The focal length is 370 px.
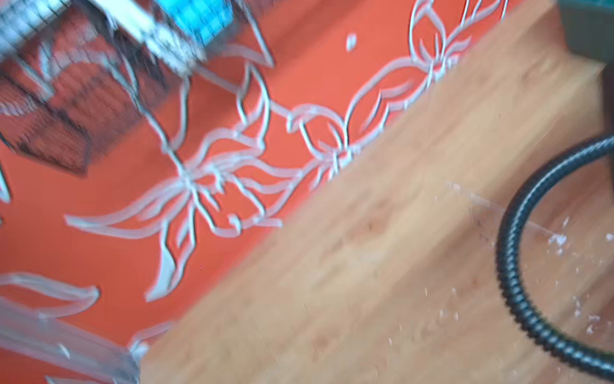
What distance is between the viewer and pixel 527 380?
277 mm

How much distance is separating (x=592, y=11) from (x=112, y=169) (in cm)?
64.8

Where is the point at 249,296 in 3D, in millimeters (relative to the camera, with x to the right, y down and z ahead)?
(-82, 152, 589)

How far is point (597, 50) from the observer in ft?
1.36

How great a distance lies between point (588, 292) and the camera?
0.930 feet

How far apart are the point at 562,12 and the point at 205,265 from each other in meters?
0.65

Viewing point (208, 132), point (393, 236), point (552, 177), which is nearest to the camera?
point (552, 177)

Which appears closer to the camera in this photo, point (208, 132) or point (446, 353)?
point (446, 353)

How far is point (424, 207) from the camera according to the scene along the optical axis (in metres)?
0.47

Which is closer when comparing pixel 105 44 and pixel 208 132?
pixel 105 44

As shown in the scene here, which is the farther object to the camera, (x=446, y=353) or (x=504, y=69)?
(x=504, y=69)

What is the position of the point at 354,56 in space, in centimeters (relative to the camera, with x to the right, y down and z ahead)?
(8.2, -20.4, 60.7)

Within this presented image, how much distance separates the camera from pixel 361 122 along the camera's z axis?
0.66 metres

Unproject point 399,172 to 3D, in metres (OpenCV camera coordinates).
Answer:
(0.143, -0.028, 0.544)

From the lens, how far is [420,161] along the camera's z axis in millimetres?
530

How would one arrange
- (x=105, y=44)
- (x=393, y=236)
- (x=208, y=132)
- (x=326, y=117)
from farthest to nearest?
(x=326, y=117), (x=208, y=132), (x=105, y=44), (x=393, y=236)

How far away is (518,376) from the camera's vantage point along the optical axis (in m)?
0.28

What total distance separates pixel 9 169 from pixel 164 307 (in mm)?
282

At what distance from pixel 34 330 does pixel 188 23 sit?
49.6 centimetres

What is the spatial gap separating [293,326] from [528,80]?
1.519 feet

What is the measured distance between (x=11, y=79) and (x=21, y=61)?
23 mm

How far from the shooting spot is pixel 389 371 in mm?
367

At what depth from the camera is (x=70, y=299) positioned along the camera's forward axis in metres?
0.64
